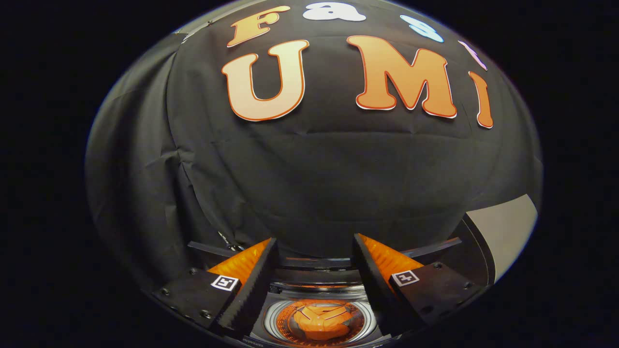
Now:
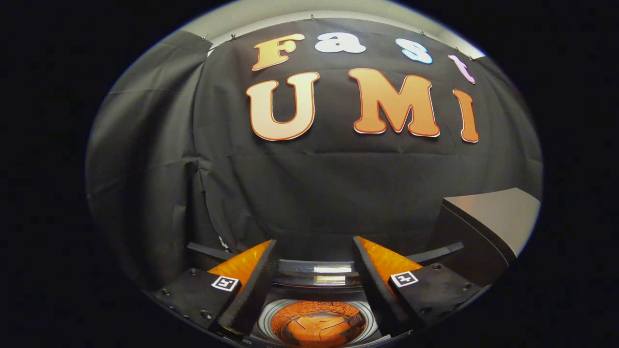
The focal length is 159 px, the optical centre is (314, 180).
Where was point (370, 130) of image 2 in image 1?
[376, 105]
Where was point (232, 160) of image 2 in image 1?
[216, 147]
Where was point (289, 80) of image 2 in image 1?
[271, 51]
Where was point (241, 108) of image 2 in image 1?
[219, 89]
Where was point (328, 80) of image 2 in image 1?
[321, 48]
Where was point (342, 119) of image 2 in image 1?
[340, 92]
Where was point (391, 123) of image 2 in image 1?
[403, 99]
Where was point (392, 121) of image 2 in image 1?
[404, 96]
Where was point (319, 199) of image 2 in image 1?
[317, 186]
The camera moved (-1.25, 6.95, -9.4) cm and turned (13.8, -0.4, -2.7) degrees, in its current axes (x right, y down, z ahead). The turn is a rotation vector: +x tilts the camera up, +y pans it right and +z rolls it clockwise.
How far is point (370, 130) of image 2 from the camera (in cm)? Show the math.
Match in image 1: (376, 105)
Lens distortion: too large to triangulate
Depth ≈ 52.0 cm
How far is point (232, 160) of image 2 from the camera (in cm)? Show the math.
Match in image 1: (216, 147)
Lens distortion: too large to triangulate
Depth ≈ 67.6 cm
